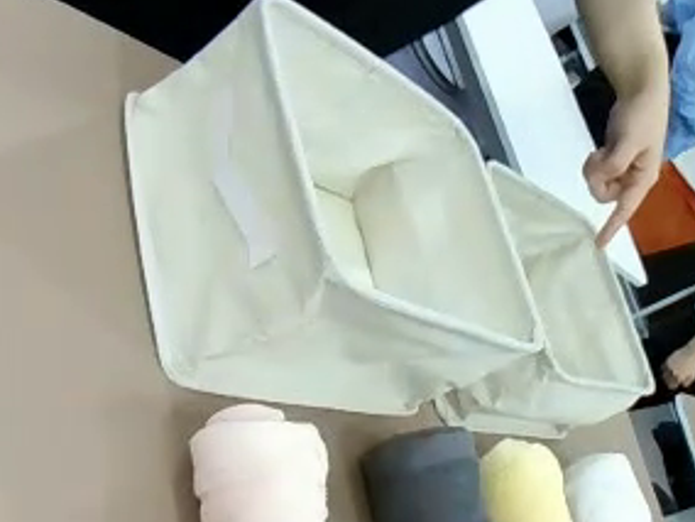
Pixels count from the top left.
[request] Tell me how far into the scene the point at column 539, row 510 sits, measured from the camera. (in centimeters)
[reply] The point at column 539, row 510 sits about 70.7cm away.
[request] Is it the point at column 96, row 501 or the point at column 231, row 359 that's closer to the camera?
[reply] The point at column 96, row 501 is closer to the camera.
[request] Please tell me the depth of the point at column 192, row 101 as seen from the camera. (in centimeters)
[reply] Around 57.4cm.
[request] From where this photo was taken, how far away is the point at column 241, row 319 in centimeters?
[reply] Roughly 51.4cm.
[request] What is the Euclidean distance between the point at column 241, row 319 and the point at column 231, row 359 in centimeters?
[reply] Close to 2.9cm.
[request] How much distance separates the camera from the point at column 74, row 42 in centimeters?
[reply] Maybe 58.6cm.
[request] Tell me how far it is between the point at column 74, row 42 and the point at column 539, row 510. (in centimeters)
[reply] Looks like 51.5cm.
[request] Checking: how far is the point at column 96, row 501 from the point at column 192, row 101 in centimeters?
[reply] I get 26.7cm.
